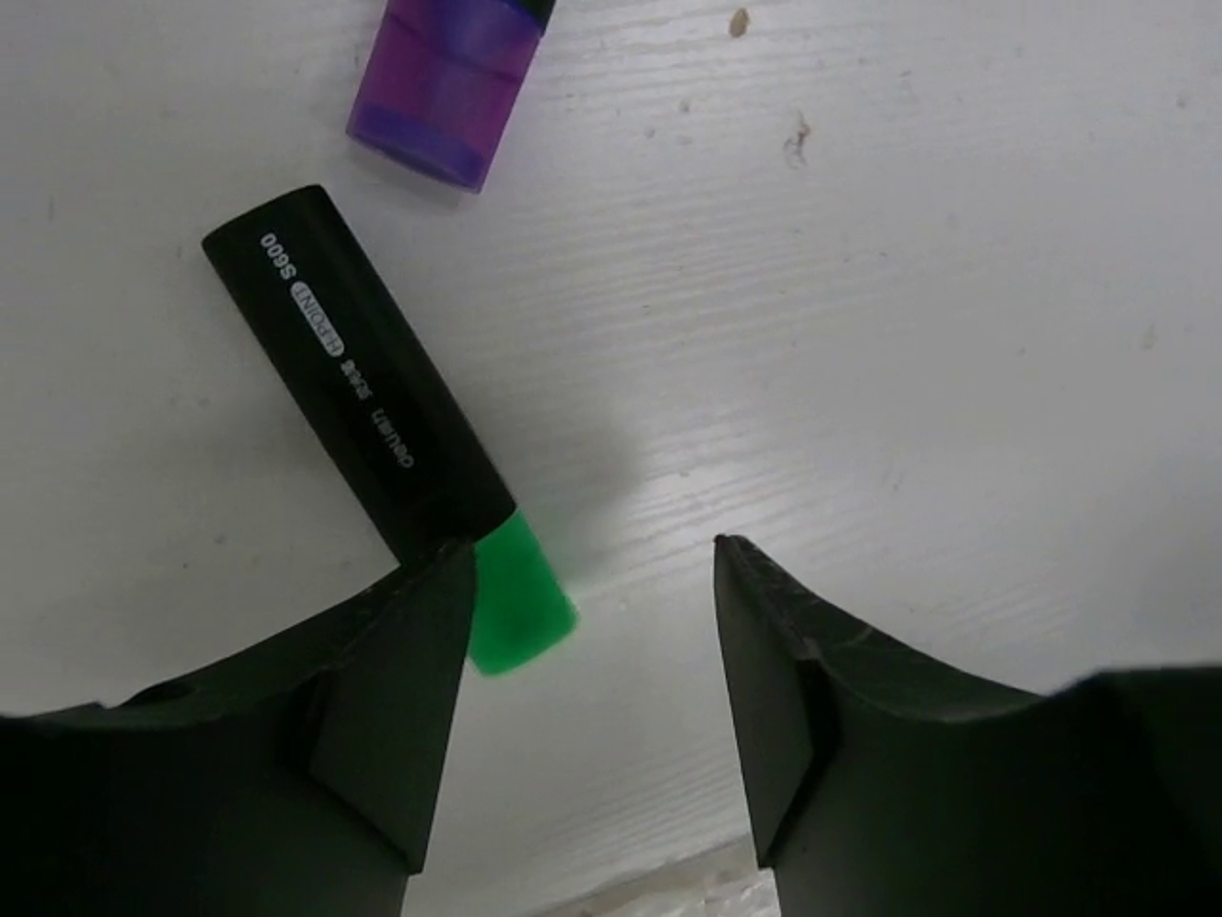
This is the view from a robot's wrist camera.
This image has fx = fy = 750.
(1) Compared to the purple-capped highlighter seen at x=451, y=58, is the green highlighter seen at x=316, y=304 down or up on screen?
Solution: down
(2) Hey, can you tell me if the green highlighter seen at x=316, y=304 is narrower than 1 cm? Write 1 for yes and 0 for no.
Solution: 0
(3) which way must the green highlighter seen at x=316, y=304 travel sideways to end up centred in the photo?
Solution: right
